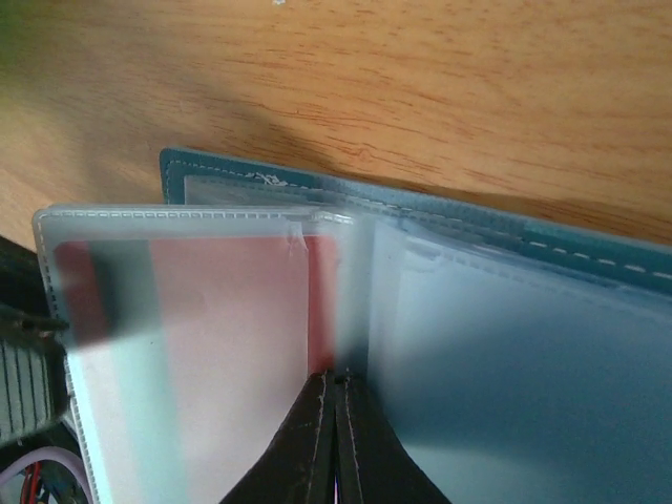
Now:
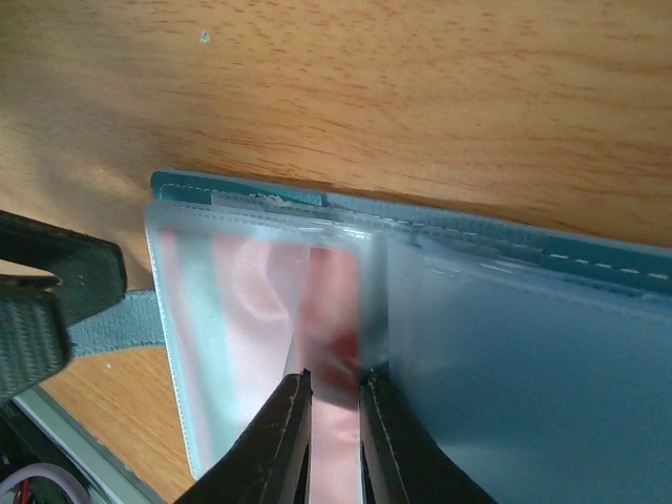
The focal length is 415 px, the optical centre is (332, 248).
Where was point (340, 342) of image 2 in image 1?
moved
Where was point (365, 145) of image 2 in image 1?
[462, 122]
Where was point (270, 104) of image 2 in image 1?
[348, 74]
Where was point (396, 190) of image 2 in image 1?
[494, 176]
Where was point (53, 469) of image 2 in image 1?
[63, 454]
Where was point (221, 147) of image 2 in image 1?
[283, 122]
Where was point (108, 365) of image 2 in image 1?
hidden
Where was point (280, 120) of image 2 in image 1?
[359, 92]
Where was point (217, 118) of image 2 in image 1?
[283, 89]
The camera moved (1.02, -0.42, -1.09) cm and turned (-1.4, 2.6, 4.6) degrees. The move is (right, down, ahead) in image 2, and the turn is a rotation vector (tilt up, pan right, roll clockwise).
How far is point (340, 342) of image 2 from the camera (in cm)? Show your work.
In image 1: it moved, so can't triangulate
Estimated depth ≈ 9.0 cm
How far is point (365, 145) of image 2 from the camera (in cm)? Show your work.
In image 1: (462, 122)
Lens distortion: small
With the camera's turn undone = (462, 122) rotated by (1.4, -2.6, -4.6) degrees = (432, 103)
Disparity in x = 432 - 365 = 67 px
Pixels from centre = 432 - 332 = 100 px
Depth = (focal length * move right - pixels from centre * move ahead) / disparity = (415 * 1.02 - 100 * (-1.09)) / 67 = (423.3 - (-109)) / 67 = 532.3 / 67 = 7.9 cm
